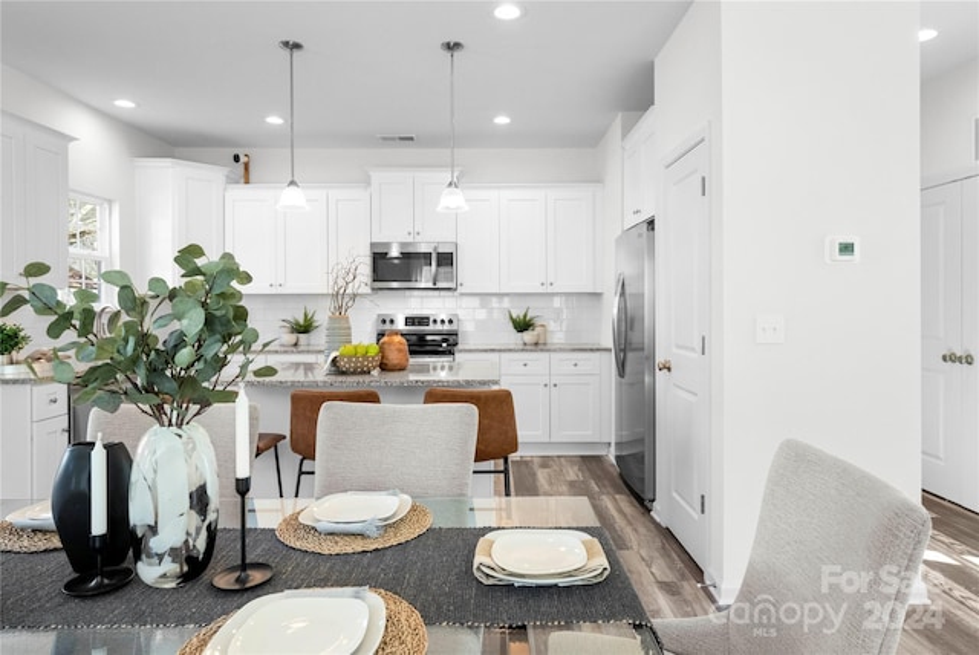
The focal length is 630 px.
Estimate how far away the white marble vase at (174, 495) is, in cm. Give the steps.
Endpoints: (173, 426), (173, 588)
Physical size ≈ 27.2 cm
Size in pixels = 588 - 426 = 162 px
Depth = focal length * physical size / size in pixels = 630 * 27.2 / 162 = 105.8 cm
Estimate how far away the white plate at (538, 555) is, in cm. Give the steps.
Endpoints: (489, 552), (587, 552)
Physical size ≈ 18.1 cm
Size in pixels = 587 - 489 = 98 px
Depth = focal length * physical size / size in pixels = 630 * 18.1 / 98 = 116.4 cm
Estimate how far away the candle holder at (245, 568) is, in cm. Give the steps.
Endpoints: (250, 475), (223, 591)
Physical size ≈ 20.2 cm
Size in pixels = sqrt((250 - 223)^2 + (591 - 475)^2) = 119 px
Depth = focal length * physical size / size in pixels = 630 * 20.2 / 119 = 106.9 cm
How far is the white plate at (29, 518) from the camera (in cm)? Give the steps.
Endpoints: (4, 518), (53, 519)
Physical size ≈ 10.6 cm
Size in pixels = sqrt((53 - 4)^2 + (519 - 518)^2) = 49 px
Depth = focal length * physical size / size in pixels = 630 * 10.6 / 49 = 136.3 cm
